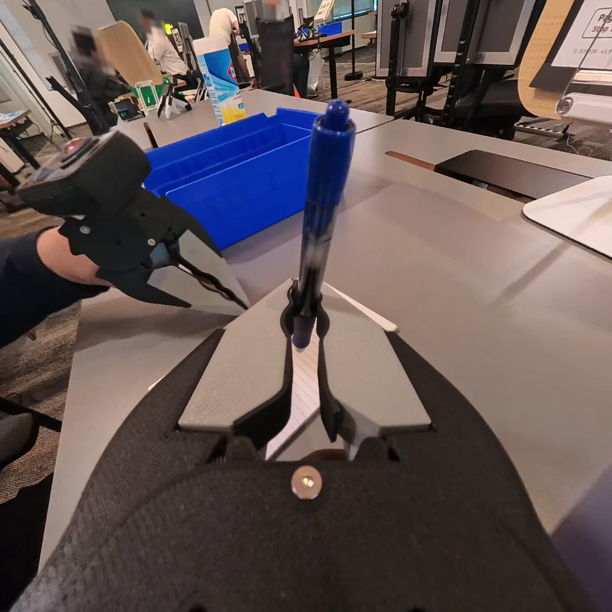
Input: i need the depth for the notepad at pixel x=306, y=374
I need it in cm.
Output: 22.6cm.
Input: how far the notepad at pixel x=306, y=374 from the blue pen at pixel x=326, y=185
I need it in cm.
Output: 18.4cm.
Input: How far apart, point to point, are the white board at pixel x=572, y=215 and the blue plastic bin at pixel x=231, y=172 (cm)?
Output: 41.6cm.
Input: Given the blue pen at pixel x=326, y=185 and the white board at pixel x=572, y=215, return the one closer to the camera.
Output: The blue pen.
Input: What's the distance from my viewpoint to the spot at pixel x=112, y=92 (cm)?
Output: 188.4cm.
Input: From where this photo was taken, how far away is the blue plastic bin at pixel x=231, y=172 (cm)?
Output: 31.6cm.
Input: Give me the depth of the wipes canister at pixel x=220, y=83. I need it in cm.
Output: 67.3cm.
